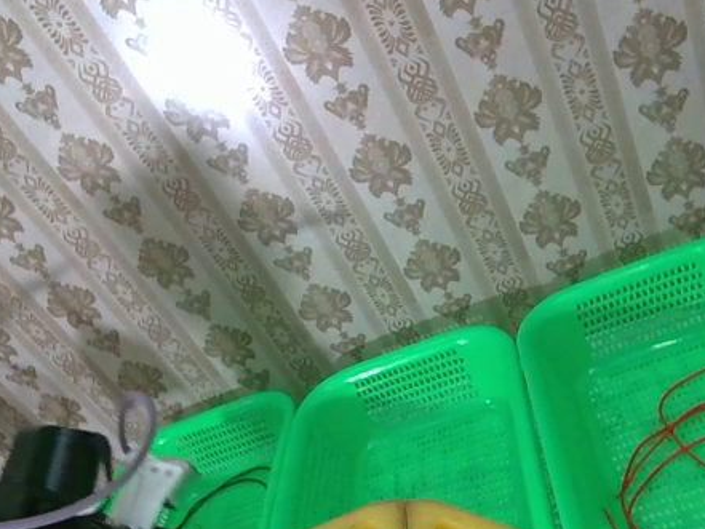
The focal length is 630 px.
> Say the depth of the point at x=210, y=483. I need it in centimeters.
~83.8 cm.
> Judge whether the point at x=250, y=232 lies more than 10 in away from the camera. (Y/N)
Y.
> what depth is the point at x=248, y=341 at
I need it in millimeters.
~796 mm.
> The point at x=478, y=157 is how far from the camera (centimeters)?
~64.6 cm.
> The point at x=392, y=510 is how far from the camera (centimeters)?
~8.4 cm.
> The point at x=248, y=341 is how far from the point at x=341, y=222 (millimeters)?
~209 mm.
